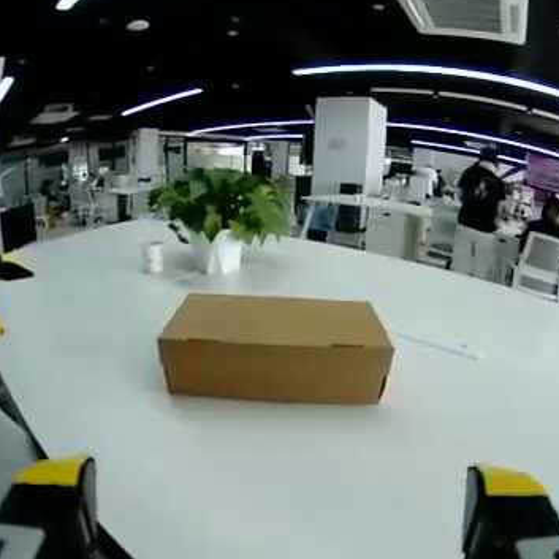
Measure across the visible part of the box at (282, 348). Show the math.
True size: about 29.4 cm
Edges: (158, 343), (393, 354)
Size in pixels = sqrt((393 - 158)^2 + (354 - 343)^2) = 235 px
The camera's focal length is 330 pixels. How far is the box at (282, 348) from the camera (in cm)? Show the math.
Depth = focal length * true size / size in pixels = 330 * 29.4 / 235 = 41.3 cm
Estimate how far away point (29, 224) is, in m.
2.149
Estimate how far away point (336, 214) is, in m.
4.647
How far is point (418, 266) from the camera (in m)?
1.114
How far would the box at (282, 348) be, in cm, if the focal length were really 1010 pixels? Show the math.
Depth = focal length * true size / size in pixels = 1010 * 29.4 / 235 = 126.4 cm
